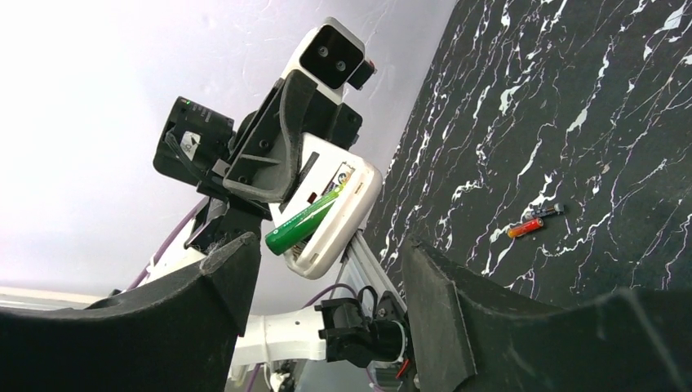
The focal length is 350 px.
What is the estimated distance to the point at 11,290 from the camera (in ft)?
2.232

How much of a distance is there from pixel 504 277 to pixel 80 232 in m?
0.751

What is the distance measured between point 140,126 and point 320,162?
0.597m

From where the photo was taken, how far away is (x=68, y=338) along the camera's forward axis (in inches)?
1.82

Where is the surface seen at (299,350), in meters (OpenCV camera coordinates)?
(-0.065, 0.211, 0.493)

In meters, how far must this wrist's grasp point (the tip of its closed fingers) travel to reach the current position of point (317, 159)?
0.049

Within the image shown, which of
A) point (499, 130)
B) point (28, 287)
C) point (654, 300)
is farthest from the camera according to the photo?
point (28, 287)

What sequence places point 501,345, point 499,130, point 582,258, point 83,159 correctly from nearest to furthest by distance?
point 501,345 → point 582,258 → point 499,130 → point 83,159

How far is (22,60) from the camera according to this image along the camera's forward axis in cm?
55.8

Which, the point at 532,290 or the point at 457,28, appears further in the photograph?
the point at 457,28

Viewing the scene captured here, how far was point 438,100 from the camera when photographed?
654 millimetres

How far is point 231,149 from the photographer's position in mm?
317

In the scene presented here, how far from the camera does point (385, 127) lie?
2.478 feet

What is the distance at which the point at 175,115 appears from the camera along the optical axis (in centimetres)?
29.4

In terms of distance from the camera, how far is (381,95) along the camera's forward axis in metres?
0.729

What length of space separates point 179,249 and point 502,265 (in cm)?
37.0

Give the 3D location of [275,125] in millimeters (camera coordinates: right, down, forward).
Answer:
(-51, -53, 252)

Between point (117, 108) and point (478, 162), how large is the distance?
614 mm

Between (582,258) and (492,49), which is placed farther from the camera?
(492,49)

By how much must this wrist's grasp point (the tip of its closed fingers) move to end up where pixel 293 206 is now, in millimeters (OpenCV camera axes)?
(-18, -14, 26)

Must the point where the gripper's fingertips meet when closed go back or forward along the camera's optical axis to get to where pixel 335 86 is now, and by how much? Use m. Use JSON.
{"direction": "forward", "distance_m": 0.147}

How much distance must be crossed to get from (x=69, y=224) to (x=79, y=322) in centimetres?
79.1

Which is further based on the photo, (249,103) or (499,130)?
(249,103)

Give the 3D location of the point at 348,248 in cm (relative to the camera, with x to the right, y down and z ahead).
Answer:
(0.5, 11.9, 86.1)

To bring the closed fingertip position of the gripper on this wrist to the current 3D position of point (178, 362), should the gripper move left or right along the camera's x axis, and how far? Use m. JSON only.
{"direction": "left", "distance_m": 0.029}

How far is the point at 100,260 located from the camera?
710 mm

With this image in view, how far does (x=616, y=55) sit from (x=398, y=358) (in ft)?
1.561
